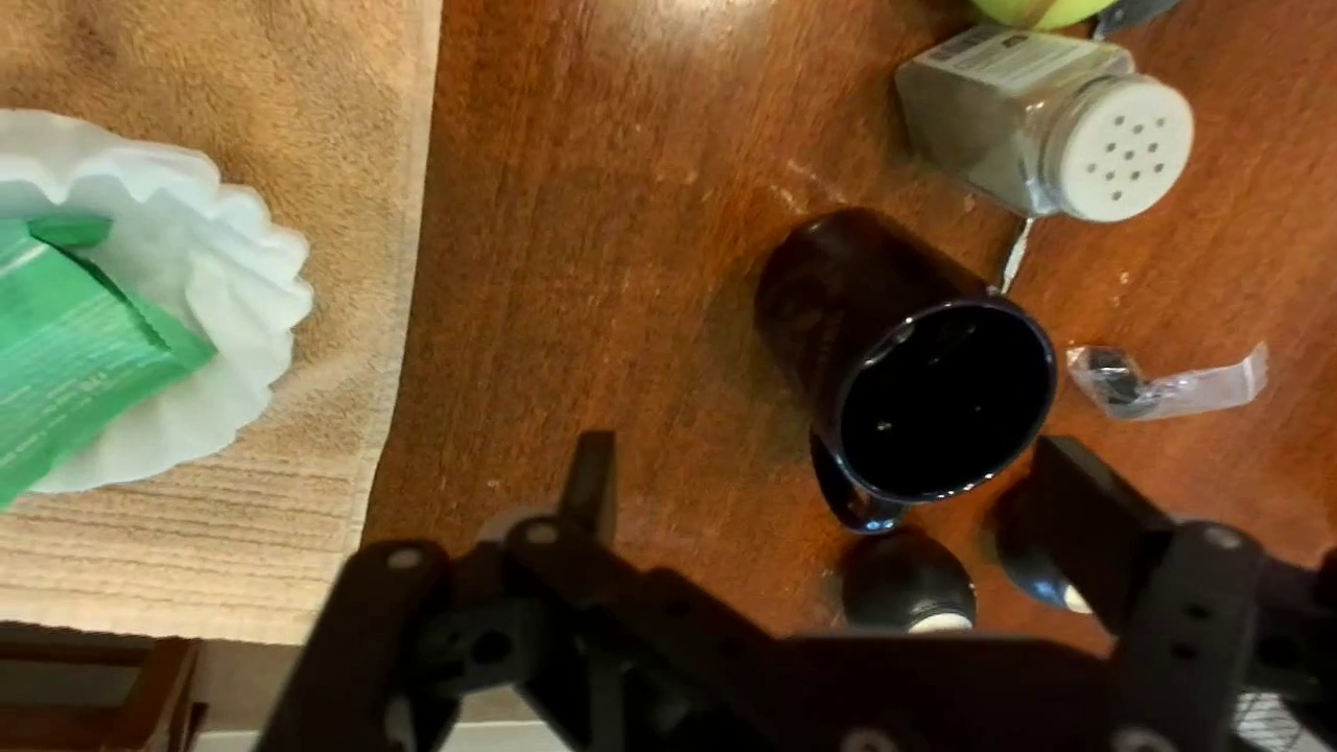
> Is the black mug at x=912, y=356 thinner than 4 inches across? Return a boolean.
true
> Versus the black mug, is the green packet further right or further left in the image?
left
